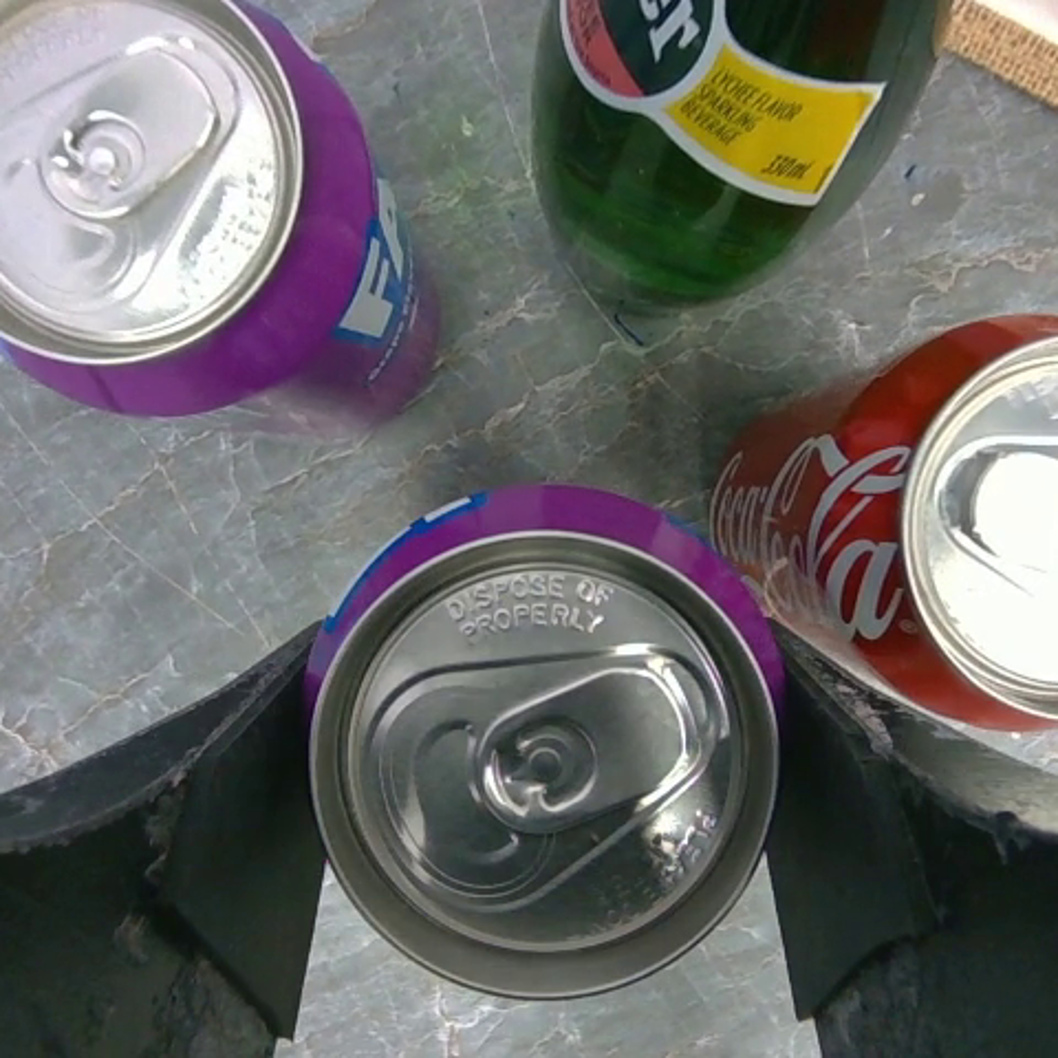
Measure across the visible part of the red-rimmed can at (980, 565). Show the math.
Real size ≈ 5.8 cm
Edge pixels: (980, 322), (980, 724)
Apparent size = 724 - 322 = 402 px
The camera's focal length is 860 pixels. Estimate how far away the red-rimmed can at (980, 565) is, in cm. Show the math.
Distance = focal length × real size / apparent size = 860 × 5.8 / 402 = 12.4 cm
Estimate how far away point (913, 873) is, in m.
0.080
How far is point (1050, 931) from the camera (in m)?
0.057
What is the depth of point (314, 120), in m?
0.115
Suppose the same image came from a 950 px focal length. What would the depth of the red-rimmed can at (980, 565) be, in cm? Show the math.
Distance = focal length × real size / apparent size = 950 × 5.8 / 402 = 13.7 cm
